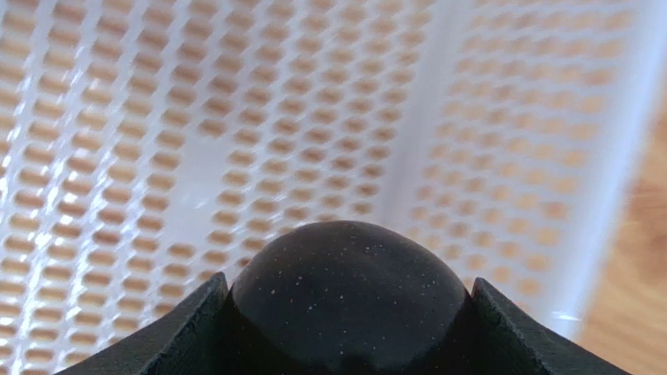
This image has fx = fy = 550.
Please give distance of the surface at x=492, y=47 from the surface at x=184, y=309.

~18.4 cm

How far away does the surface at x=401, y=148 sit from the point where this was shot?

~27.1 cm

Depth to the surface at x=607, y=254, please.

~33.4 cm

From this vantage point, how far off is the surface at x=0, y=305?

~22.9 cm

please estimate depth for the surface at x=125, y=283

~24.3 cm

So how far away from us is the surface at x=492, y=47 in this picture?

~24.3 cm

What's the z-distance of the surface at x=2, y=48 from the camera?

~21.2 cm

